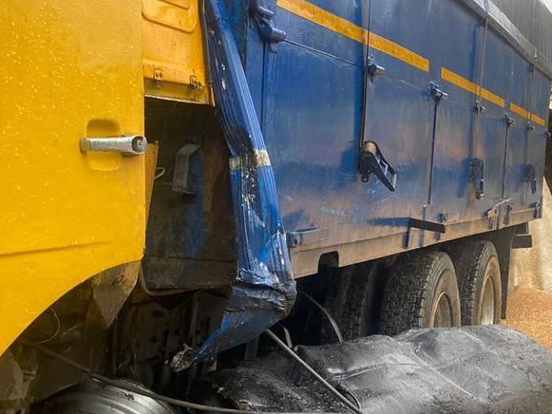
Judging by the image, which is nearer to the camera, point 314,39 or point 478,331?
point 314,39

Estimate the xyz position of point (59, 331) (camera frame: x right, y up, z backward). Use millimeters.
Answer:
(-632, -362, -2317)

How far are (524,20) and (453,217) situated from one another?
2.94m

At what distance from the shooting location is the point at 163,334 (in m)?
3.35

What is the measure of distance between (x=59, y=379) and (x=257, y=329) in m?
0.73

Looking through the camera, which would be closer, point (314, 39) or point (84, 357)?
point (84, 357)

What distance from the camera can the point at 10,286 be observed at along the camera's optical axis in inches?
65.6

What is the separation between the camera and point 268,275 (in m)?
2.75

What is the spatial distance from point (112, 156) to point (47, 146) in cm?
23

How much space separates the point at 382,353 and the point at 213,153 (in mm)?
1278

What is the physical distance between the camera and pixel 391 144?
435 centimetres

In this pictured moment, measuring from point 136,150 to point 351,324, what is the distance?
130 inches

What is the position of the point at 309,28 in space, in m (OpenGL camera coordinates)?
(0.12, 0.70, -3.39)

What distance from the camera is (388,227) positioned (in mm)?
4439

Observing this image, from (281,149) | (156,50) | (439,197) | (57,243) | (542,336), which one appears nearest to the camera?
(57,243)

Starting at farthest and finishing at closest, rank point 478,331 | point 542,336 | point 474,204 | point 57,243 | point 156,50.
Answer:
point 542,336 → point 474,204 → point 478,331 → point 156,50 → point 57,243

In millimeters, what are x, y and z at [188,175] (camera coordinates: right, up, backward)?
(-309, 110, -2889)

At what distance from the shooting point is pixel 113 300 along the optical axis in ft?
7.05

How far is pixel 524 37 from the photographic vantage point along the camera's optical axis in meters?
7.86

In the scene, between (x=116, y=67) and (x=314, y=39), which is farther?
(x=314, y=39)

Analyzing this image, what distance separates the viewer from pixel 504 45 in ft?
23.1

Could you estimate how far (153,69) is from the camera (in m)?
2.42

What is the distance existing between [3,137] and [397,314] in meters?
3.96
